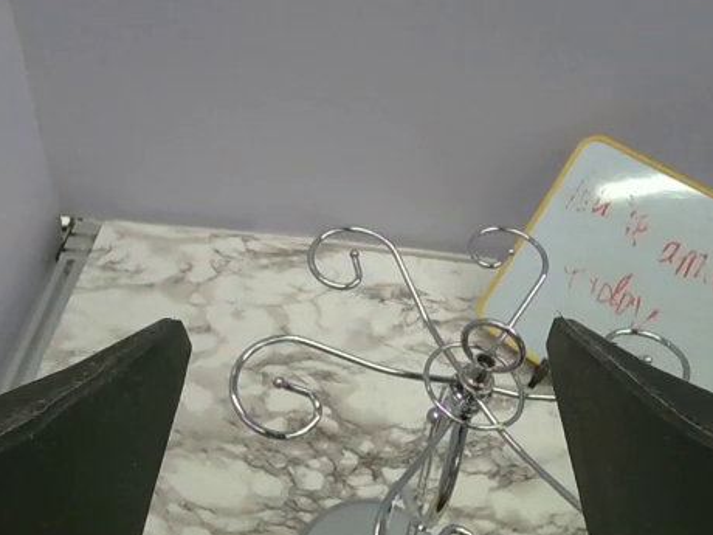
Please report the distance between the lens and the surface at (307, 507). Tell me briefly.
Its depth is about 59.4 cm.
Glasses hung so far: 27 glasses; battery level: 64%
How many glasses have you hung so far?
I have hung 27 glasses so far.
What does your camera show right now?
A shiny metal rack with curled arms stands on a marble-patterned surface, with a yellow-edged whiteboard behind it and two dark gripper fingers at the sides of the view.
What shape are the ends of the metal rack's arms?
Curled, like open spirals
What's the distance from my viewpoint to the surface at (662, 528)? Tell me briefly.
It's about 8.6 cm away.
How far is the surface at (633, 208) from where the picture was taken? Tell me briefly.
It's roughly 70.4 cm from the lens.
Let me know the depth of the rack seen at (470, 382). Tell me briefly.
It's roughly 31.6 cm from the lens.
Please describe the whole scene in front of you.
A silver wire rack with several curling arms stands on a white surface with grey-brown marbling, in front of a plain grey wall or panel. To the right, a whiteboard with a yellow edge has red handwriting on it. My two dark gripper fingers reach in from the left and right.
